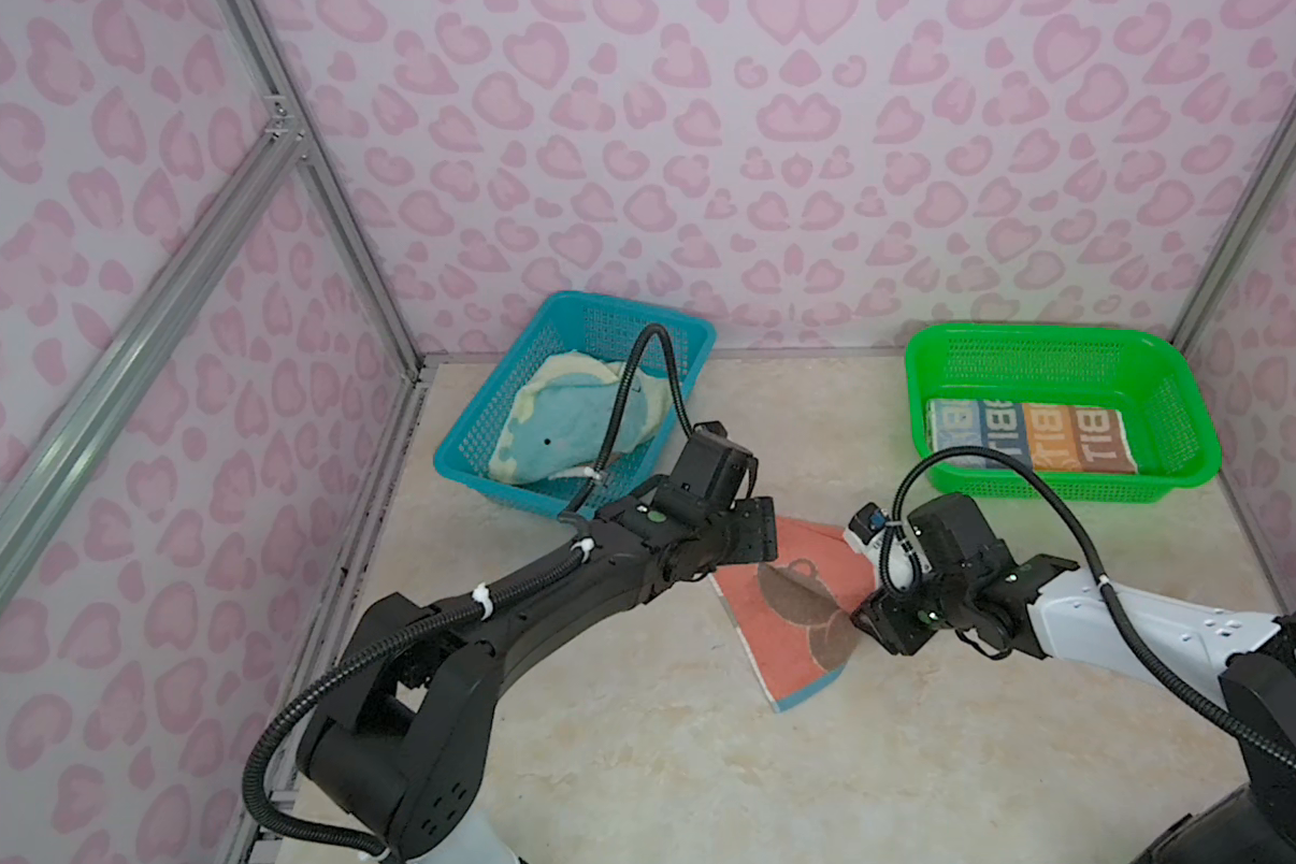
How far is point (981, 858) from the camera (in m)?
0.797
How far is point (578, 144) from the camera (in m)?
1.009
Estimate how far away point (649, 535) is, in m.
0.636
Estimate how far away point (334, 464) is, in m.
1.081
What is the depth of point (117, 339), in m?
0.702
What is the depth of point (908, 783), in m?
0.835
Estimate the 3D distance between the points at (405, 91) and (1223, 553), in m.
1.152
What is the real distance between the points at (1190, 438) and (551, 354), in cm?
86.5
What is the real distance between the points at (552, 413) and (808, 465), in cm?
35.6
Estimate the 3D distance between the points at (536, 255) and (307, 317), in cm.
30.0
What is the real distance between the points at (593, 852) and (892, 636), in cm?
36.7
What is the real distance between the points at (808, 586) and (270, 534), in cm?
63.3
